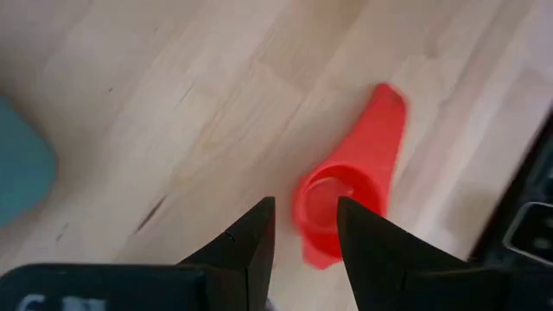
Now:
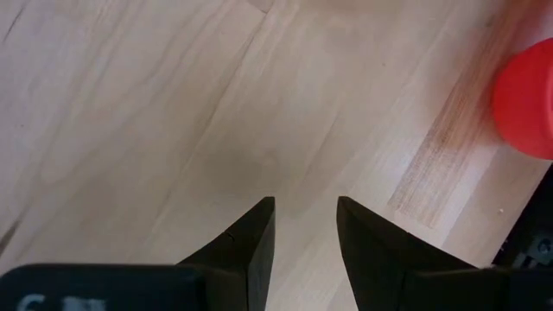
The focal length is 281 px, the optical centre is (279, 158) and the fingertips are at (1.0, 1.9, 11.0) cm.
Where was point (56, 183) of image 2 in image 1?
[185, 180]
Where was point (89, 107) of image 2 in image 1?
[207, 142]
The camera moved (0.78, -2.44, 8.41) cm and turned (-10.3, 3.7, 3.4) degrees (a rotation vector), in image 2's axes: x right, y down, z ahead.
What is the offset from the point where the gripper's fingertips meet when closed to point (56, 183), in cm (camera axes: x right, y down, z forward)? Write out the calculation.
In image 1: (185, 180)
Lens distortion: small
Without the rotation = (185, 180) rotated by (10.3, -3.7, -3.4) degrees = (164, 136)
Shift in x = 164 - 56 = 108 px
Pixels from centre = 164 - 279 = -115 px
Depth = (focal length × move right - pixels from centre × move ahead) / shift = (281 × 0.78 - (-115) × 8.41) / 108 = (219.18 - (-967.15)) / 108 = 1186.33 / 108 = 11.0 cm
Right of the camera = (x - centre x) × depth / focal length = (56 - 279) × 11.0 / 281 = -8.7 cm
Down from the camera = (y - centre y) × depth / focal length = (183 - 158) × 11.0 / 281 = 1.0 cm
From the fingertips = (right, down, depth) - fingertips = (-8.7, 1.0, 11.0) - (1.0, 1.9, 11.0) = (-9.7, -0.9, 0.0) cm
Is that point where the fingertips would close? no
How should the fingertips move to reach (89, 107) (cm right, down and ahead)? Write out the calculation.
In image 1: (207, 142)
Lens distortion: small
Without the rotation = (207, 142) rotated by (10.3, -3.7, -3.4) degrees = (183, 95)
Shift in x = 183 - 89 = 94 px
Pixels from centre = 183 - 279 = -96 px
Depth = (focal length × move right - pixels from centre × move ahead) / shift = (281 × 0.78 - (-96) × 8.41) / 94 = (219.18 - (-807.36)) / 94 = 1026.54 / 94 = 10.9 cm
Right of the camera = (x - centre x) × depth / focal length = (89 - 279) × 10.9 / 281 = -7.4 cm
Down from the camera = (y - centre y) × depth / focal length = (107 - 158) × 10.9 / 281 = -2.0 cm
From the fingertips = (right, down, depth) - fingertips = (-7.4, -2.0, 10.9) - (1.0, 1.9, 11.0) = (-8.4, -3.9, -0.1) cm
Is that point where the fingertips would close? no
